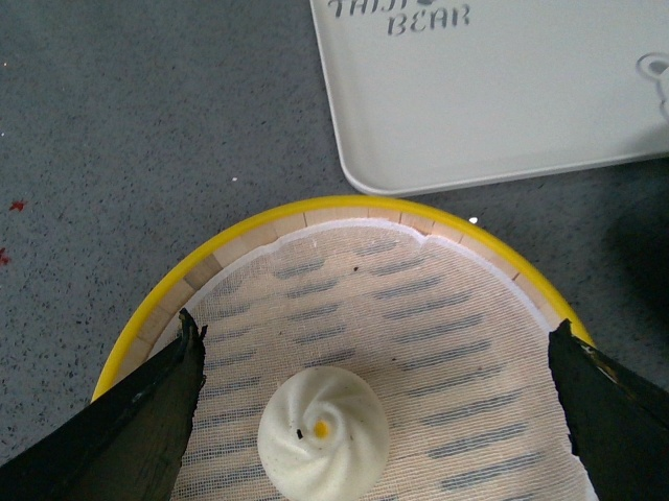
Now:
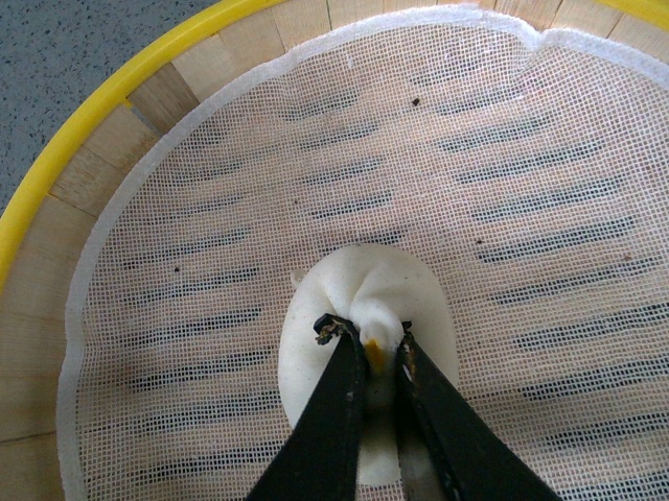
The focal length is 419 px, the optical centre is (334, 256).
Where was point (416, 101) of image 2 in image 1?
[356, 268]
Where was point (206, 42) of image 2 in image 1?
[230, 240]
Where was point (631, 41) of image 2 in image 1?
[470, 247]
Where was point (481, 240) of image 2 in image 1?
[395, 358]
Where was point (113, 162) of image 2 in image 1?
[167, 310]
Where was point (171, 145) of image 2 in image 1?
[201, 296]
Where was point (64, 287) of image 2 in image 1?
hidden
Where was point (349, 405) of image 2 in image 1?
on the gripper
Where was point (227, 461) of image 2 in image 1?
out of view
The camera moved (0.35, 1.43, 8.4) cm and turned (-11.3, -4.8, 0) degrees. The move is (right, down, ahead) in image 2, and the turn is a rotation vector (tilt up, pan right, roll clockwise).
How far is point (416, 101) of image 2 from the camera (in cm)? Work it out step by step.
In image 1: (356, 268)
Lens distortion: small
Corrected for the turn = (356, 268) rotated by (11.3, 4.8, 0) degrees = (392, 184)
Parallax in y = 184 - 101 = 83 px
Pixels from centre = 184 - 256 = -72 px
Depth = (focal length * move down - pixels from centre * move ahead) / parallax = (419 * 1.43 - (-72) * 8.4) / 83 = (599.17 - (-604.8)) / 83 = 1203.97 / 83 = 14.5 cm
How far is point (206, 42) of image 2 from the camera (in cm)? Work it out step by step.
In image 1: (230, 240)
Lens distortion: small
Corrected for the turn = (230, 240) rotated by (11.3, 4.8, 0) degrees = (264, 156)
Parallax in y = 156 - 42 = 114 px
Pixels from centre = 156 - 256 = -100 px
Depth = (focal length * move down - pixels from centre * move ahead) / parallax = (419 * 1.43 - (-100) * 8.4) / 114 = (599.17 - (-840)) / 114 = 1439.17 / 114 = 12.6 cm
